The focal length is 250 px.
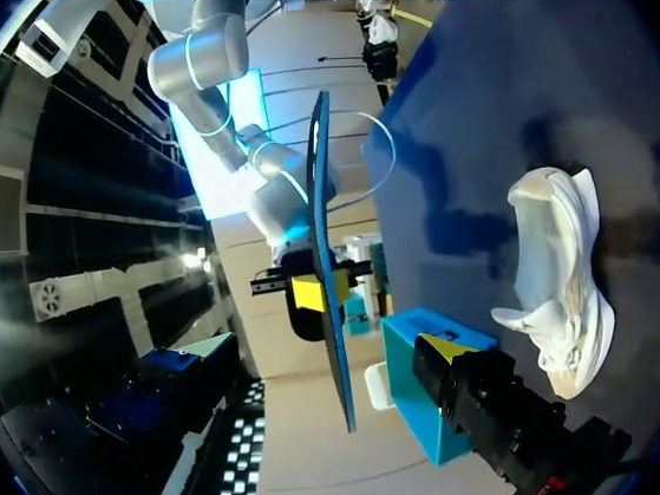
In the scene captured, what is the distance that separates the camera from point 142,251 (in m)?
4.256

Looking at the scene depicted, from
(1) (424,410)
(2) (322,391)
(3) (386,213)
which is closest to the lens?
(1) (424,410)

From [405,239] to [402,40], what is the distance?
1953mm

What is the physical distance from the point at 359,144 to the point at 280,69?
3.611 ft

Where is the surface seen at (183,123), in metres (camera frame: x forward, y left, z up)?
(1.286, 0.959, 0.810)

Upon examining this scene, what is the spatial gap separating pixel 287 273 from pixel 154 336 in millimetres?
5863

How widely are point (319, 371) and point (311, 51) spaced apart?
3.397 meters

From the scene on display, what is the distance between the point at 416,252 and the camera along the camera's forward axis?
0.720 metres

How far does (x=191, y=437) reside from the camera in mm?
3762

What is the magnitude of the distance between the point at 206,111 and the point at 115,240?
495.1cm

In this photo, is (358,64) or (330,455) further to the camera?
(358,64)

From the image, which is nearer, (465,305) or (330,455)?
(465,305)

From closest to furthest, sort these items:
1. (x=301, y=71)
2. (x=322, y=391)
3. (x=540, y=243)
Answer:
(x=540, y=243), (x=301, y=71), (x=322, y=391)

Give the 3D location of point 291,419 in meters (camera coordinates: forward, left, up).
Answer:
(2.039, 0.382, -1.718)

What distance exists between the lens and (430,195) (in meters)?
0.574

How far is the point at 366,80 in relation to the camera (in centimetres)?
205.2

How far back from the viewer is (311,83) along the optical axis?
2.004 meters

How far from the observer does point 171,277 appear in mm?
5174

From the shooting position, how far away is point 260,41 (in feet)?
5.986

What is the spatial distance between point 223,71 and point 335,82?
7.084 feet

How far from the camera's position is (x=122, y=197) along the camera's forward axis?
370.3 centimetres

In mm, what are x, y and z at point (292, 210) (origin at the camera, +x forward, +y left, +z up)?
(431, 66, 64)

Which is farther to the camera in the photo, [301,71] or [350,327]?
[301,71]
